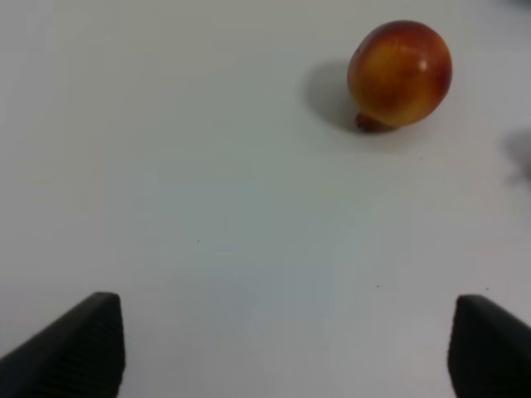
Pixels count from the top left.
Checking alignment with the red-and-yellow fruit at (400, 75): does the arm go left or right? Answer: Right, I think.
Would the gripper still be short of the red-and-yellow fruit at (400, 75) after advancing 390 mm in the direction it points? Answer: no
